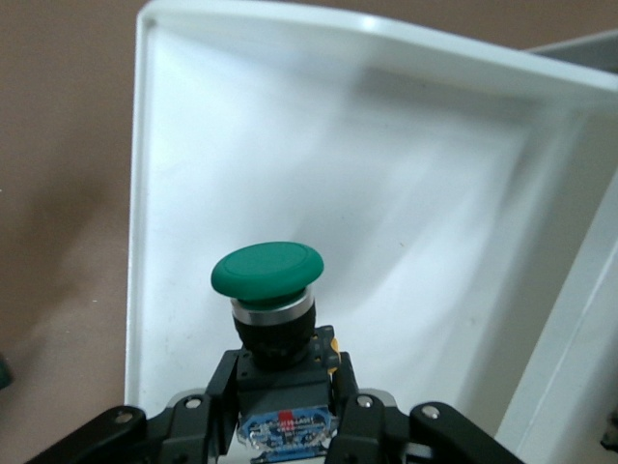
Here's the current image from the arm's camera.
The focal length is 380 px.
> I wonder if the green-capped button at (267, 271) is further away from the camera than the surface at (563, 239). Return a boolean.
false
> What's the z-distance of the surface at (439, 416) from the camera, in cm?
About 11 cm from the camera.
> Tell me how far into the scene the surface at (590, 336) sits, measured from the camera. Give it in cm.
The surface at (590, 336) sits about 16 cm away.
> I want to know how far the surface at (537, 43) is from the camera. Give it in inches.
Somewhere near 10 in.
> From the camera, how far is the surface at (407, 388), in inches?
It's about 9 in away.
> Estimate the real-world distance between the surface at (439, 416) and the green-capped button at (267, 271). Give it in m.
Around 0.07 m.
